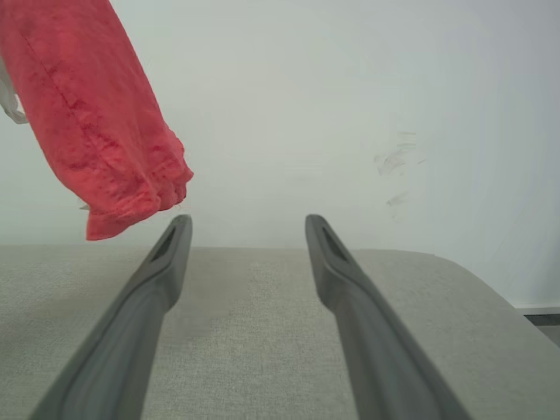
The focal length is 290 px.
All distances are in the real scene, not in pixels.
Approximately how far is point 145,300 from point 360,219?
2.125 ft

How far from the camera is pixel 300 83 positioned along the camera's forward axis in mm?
565

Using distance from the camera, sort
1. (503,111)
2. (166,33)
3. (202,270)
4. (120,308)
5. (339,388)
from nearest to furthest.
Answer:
(120,308), (339,388), (202,270), (166,33), (503,111)

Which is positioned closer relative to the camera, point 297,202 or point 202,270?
point 202,270

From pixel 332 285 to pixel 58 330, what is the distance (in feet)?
1.077

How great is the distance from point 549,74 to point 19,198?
3.880 feet

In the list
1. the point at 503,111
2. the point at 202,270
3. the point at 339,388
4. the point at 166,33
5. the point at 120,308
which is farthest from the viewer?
the point at 503,111

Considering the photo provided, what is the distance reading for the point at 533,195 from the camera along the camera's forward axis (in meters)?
0.693

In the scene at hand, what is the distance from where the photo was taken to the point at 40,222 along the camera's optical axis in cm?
62.1

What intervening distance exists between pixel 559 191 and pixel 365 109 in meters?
0.505

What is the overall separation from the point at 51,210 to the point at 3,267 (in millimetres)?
284

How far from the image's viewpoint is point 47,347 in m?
0.250

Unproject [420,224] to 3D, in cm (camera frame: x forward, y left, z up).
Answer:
(69.6, -32.2, -3.2)

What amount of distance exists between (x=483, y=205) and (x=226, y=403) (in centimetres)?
70.7

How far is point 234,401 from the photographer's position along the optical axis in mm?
226

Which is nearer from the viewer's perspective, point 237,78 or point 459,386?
point 459,386

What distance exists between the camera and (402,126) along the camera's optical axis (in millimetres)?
612

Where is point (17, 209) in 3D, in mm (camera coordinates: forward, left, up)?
(605, 631, 1)

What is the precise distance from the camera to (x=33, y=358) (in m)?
0.238

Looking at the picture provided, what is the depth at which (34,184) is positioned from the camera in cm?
58.8

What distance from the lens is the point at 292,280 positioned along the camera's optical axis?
0.390 metres

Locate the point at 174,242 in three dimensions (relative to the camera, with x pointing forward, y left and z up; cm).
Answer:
(8.9, 3.4, -1.1)

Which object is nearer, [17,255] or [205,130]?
[17,255]
